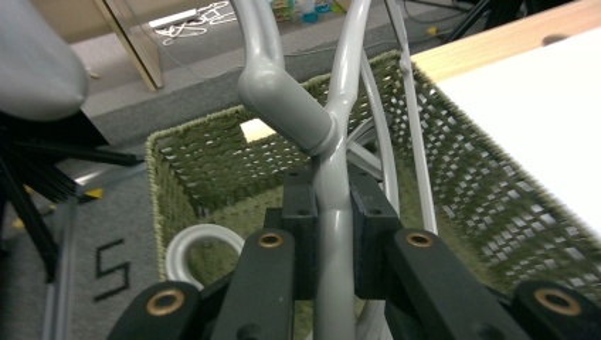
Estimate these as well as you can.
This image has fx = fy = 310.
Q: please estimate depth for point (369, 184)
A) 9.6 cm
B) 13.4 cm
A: A)
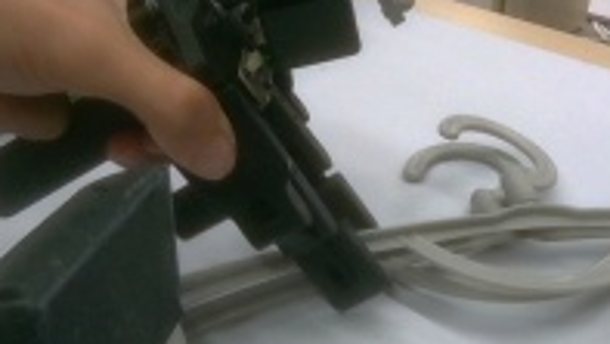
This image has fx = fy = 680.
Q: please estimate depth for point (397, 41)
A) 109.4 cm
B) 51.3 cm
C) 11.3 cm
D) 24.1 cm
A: B)
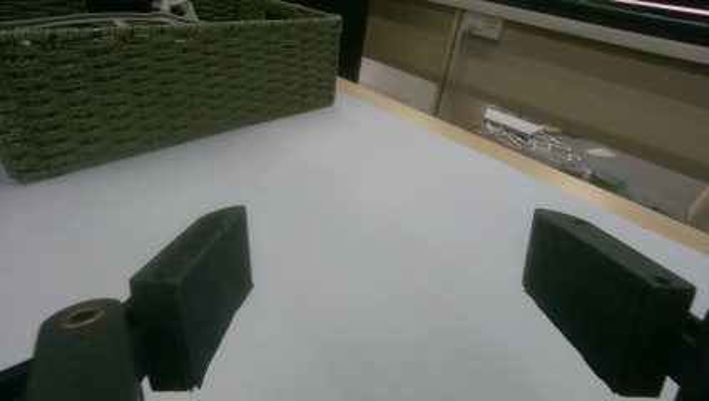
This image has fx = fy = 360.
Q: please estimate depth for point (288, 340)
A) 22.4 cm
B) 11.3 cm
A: A)
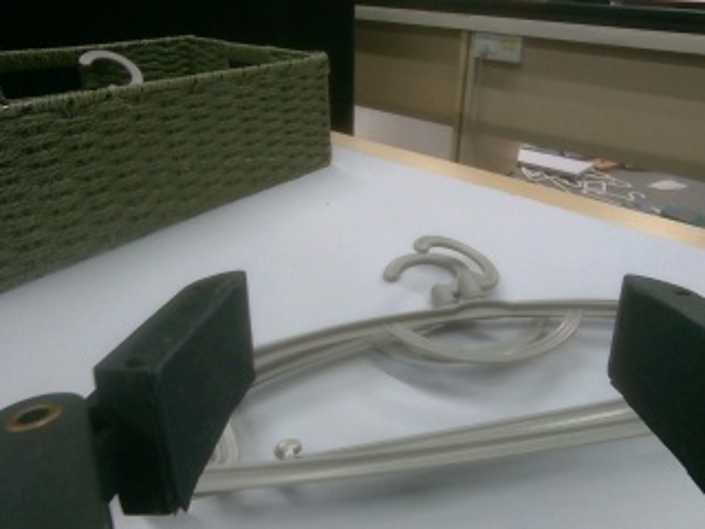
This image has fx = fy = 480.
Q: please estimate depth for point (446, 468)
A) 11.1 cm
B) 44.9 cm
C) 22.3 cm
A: C)
